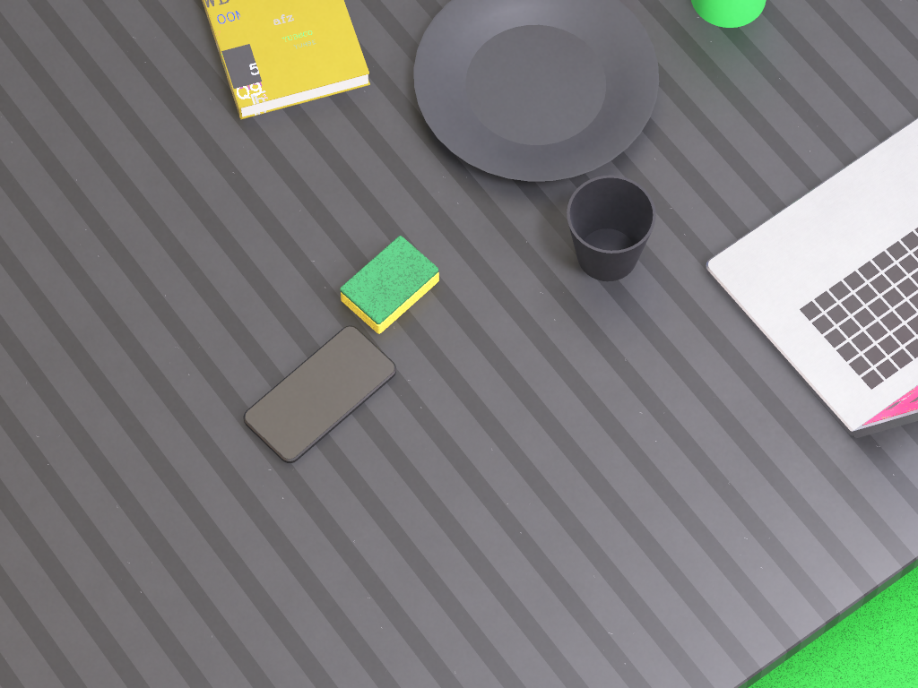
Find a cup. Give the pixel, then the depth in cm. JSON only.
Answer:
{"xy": [610, 225], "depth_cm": 286.8}

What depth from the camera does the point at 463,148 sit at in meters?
2.897

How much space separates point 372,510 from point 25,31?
66.5cm

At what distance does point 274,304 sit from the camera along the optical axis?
2.839m

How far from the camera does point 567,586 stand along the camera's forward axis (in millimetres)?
2705

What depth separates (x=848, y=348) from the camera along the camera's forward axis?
2802 millimetres

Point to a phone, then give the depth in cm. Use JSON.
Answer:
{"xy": [319, 394], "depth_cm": 278.6}

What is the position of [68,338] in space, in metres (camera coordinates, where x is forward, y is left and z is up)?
(2.823, 0.391, 0.006)

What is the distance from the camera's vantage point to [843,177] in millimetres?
2890

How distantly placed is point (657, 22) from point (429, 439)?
54.0cm

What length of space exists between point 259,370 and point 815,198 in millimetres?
594

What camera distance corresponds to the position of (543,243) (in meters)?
2.870

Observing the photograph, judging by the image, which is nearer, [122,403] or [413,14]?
[122,403]

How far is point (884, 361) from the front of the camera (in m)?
2.796

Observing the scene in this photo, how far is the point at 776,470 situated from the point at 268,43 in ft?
2.296

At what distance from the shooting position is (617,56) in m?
2.957

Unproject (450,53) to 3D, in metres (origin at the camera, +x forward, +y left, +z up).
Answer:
(2.957, 0.009, 0.305)

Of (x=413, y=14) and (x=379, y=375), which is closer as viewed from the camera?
(x=379, y=375)
